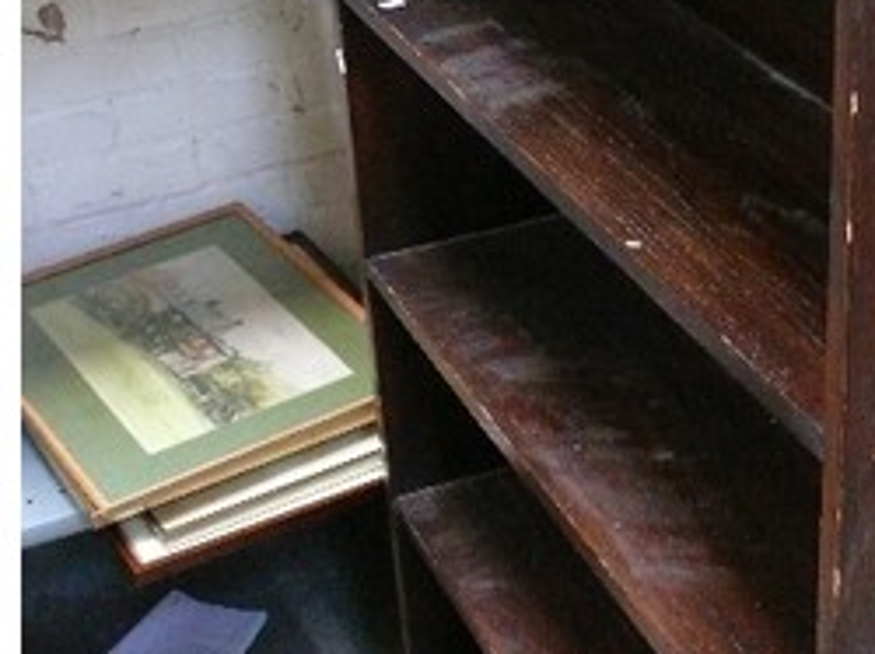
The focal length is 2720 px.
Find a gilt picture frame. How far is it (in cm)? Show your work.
Location: (187, 361)
Edge pixels: (22, 403), (362, 316)
Size in the image = sqrt((362 - 22)**2 + (403 - 316)**2) = 351 px
True size ~ 44.3 cm
Distance from the camera = focal length * true size / size in the image = 2720 * 44.3 / 351 = 343.3 cm
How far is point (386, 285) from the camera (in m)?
3.116
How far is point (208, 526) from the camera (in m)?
3.297
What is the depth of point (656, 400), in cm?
292.2
